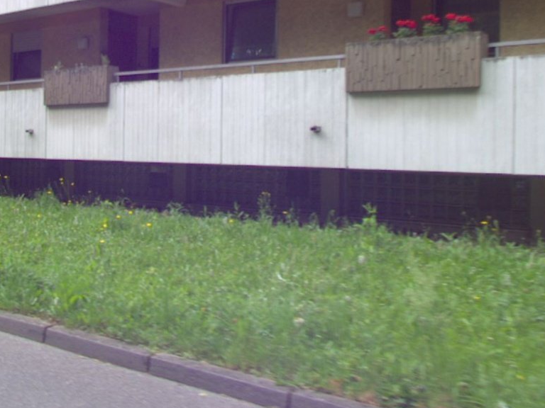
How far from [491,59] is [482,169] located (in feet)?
3.91

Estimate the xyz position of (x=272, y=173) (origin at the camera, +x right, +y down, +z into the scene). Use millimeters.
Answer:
(-13, -492, 11929)

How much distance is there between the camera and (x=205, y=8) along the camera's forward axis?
12001 millimetres

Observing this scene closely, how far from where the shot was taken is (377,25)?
1050 cm

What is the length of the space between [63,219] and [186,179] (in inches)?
128

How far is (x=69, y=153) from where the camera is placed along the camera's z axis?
11.8m

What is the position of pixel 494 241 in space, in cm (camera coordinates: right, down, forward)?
(231, 36, 822)

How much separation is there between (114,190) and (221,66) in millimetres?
3398

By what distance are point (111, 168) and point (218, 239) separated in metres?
6.17

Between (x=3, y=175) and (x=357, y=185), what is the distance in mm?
8617

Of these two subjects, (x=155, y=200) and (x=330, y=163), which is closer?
(x=330, y=163)

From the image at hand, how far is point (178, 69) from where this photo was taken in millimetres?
10571

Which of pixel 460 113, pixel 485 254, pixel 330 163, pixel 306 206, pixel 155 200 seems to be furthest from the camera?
pixel 155 200

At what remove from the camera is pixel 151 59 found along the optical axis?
14.3 meters

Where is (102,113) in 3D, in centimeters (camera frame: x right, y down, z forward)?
(-278, -144, 1136)

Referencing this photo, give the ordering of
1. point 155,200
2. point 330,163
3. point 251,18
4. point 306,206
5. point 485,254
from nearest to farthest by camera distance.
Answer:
1. point 485,254
2. point 330,163
3. point 306,206
4. point 155,200
5. point 251,18

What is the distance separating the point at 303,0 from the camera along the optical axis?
11041 mm

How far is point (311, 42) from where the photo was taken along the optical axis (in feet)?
36.2

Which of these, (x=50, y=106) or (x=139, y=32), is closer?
(x=50, y=106)

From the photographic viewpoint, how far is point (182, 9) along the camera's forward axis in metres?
12.2

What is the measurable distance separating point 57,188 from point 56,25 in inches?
132

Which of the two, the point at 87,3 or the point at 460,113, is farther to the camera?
the point at 87,3

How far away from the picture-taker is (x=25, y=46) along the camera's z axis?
14588mm
